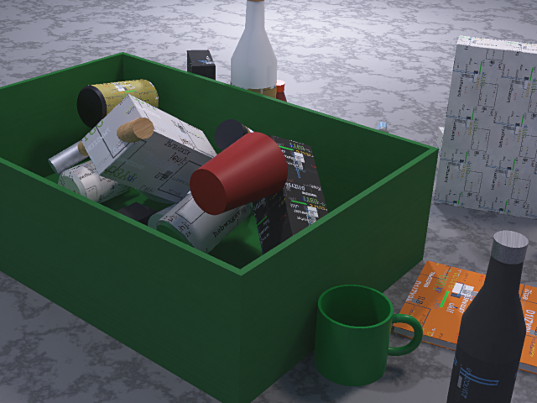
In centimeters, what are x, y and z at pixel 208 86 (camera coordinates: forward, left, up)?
(124.1, 9.4, 18.0)

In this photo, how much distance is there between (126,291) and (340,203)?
0.40 metres

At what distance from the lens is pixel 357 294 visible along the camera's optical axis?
90.7cm

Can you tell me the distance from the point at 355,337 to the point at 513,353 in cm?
17.2

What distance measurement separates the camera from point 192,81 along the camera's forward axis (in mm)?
1259

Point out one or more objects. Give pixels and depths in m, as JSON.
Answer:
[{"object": "box", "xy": [149, 157], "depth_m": 0.991}, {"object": "cup", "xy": [240, 175], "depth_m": 0.920}]

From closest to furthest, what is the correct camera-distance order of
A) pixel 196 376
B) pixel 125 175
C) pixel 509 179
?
pixel 196 376, pixel 125 175, pixel 509 179

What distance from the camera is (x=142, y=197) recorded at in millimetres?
1239

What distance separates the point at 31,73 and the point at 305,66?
0.62 metres

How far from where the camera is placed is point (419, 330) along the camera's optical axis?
874 millimetres

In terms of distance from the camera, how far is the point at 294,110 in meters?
1.15

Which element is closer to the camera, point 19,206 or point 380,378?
point 380,378

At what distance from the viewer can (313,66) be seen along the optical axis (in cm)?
185.6

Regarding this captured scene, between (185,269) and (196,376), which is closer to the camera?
(185,269)

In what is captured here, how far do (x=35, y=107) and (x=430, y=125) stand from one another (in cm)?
75.4

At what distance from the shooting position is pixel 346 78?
5.867 feet

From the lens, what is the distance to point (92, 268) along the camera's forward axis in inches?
35.63

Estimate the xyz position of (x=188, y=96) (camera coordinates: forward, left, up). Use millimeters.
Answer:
(1278, 129, 169)
